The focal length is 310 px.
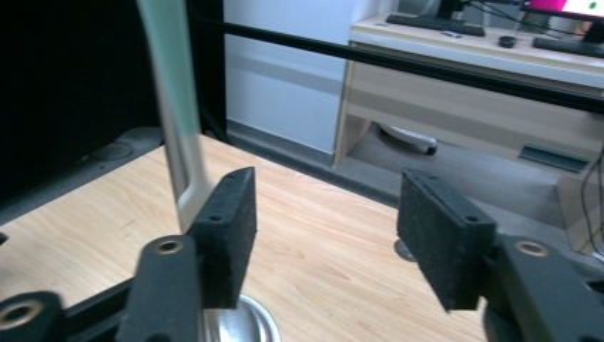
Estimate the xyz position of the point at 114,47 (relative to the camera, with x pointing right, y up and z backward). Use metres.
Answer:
(-0.880, 0.580, -1.449)

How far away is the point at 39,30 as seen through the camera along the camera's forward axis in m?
1.170

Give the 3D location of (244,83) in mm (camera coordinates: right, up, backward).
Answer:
(-332, 507, -1799)

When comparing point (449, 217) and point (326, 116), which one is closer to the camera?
point (449, 217)

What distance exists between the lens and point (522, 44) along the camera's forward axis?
1.236m

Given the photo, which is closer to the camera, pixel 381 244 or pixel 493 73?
pixel 381 244

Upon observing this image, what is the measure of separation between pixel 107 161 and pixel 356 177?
1.329 m

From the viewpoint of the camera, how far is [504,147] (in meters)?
1.317

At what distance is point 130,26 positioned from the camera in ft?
4.852

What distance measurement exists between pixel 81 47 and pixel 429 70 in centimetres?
141.3

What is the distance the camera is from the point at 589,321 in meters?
0.047

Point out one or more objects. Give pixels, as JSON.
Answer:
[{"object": "utensil", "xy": [174, 107]}]

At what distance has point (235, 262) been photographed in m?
0.075

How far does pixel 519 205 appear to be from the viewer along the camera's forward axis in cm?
160.6

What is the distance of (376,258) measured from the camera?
1.535ft

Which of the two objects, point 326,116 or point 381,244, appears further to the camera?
point 326,116

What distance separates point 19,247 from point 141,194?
0.574 feet

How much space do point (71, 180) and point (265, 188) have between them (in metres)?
1.375
